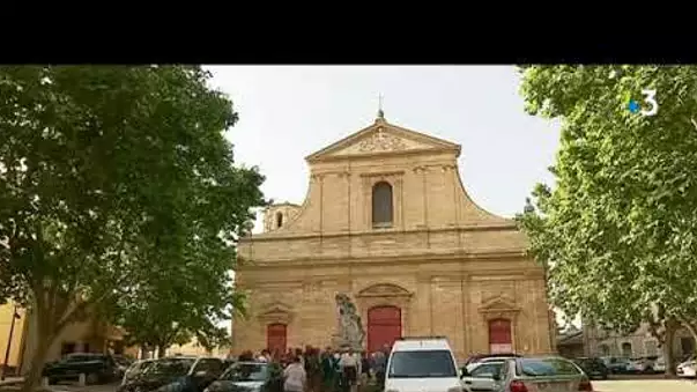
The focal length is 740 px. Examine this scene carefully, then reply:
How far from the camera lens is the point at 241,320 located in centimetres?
3725

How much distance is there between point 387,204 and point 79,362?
54.7ft

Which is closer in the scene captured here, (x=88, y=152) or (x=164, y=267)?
(x=88, y=152)

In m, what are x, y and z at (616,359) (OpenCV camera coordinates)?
(20.28, 12.32, 56.12)

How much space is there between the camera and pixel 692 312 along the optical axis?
26.6 meters

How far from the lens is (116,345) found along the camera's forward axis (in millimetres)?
48340

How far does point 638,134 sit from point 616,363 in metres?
41.8

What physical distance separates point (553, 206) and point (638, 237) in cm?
1028

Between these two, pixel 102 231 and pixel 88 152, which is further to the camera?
pixel 102 231

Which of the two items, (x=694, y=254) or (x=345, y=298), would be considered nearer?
(x=694, y=254)

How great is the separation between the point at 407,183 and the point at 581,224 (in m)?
19.3

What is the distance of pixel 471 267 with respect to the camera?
36132 mm

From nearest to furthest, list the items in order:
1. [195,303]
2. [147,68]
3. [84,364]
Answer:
[147,68] → [195,303] → [84,364]

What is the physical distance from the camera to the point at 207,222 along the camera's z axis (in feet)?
70.8

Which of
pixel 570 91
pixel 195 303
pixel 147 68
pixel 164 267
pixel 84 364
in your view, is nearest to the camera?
pixel 147 68

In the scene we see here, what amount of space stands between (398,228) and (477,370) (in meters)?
16.2

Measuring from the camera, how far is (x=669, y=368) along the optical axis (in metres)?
41.3

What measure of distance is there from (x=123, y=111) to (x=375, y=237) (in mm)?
24432

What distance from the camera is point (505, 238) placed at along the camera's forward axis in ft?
119

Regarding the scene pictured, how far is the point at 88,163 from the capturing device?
14402 mm

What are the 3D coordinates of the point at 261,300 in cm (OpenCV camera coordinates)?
(-437, 525, 3744)

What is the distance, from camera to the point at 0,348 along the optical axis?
130ft

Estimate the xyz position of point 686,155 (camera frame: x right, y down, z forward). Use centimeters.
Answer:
(664, -80, 1461)
